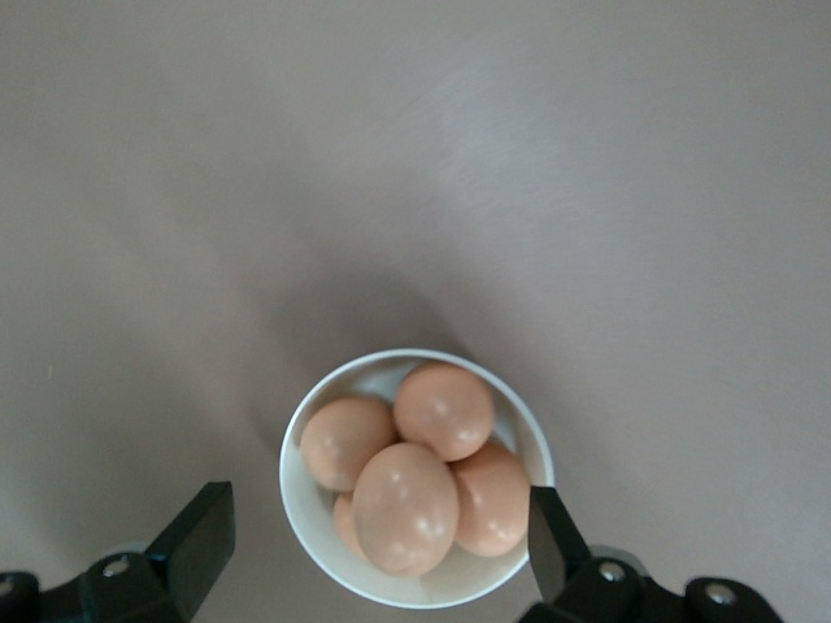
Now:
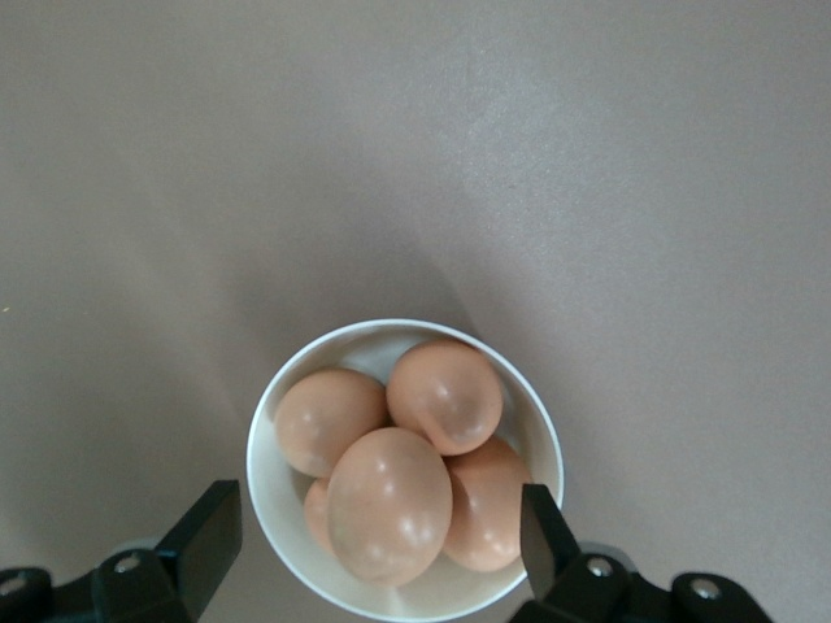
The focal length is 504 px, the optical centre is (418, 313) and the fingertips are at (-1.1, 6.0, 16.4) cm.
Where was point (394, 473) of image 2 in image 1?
[407, 482]
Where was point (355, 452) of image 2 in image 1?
[372, 467]
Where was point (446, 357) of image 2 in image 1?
[442, 377]
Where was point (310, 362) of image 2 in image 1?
[326, 394]
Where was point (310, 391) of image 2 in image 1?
[329, 418]
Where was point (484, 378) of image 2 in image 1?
[478, 393]
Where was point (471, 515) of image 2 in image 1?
[477, 510]
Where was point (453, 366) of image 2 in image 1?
[449, 385]
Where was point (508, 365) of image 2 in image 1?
[496, 380]
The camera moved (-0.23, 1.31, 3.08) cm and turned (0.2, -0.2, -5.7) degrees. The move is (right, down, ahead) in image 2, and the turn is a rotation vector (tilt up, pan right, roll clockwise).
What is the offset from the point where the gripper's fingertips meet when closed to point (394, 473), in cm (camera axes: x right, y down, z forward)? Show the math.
Match in image 1: (407, 482)
Lens distortion: small
With the camera's turn undone = (407, 482) rotated by (-0.2, 0.2, 5.7) degrees = (392, 482)
Disparity in y = 482 - 473 = 9 px, too small to triangulate
Estimated depth ≈ 16.0 cm
Right of the camera = (x - centre x) × depth / focal length = (394 - 418) × 16.0 / 504 = -0.8 cm
Down from the camera = (y - centre y) × depth / focal length = (473 - 313) × 16.0 / 504 = 5.1 cm
Offset = (right, down, depth) - fingertips = (-0.8, 5.1, 16.0) - (-1.1, 6.0, 16.4) = (0.3, -0.9, -0.4) cm
Would the fingertips close on that exact spot? yes
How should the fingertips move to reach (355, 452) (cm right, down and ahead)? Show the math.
Match in image 1: (372, 467)
Lens distortion: small
With the camera's turn undone = (372, 467) rotated by (-0.2, 0.2, 5.7) degrees = (359, 464)
Disparity in y = 464 - 452 = 12 px
Pixels from centre = 464 - 313 = 151 px
Depth = (focal length × move down - pixels from centre × move ahead) / disparity = (504 × 1.31 - 151 × 3.08) / 12 = (660.24 - 465.08) / 12 = 195.16 / 12 = 16.3 cm
Right of the camera = (x - centre x) × depth / focal length = (355 - 418) × 16.3 / 504 = -2.0 cm
Down from the camera = (y - centre y) × depth / focal length = (452 - 313) × 16.3 / 504 = 4.5 cm
Offset = (right, down, depth) - fingertips = (-2.0, 4.5, 16.3) - (-1.1, 6.0, 16.4) = (-0.9, -1.5, -0.1) cm
Would the fingertips close on that exact spot? maybe
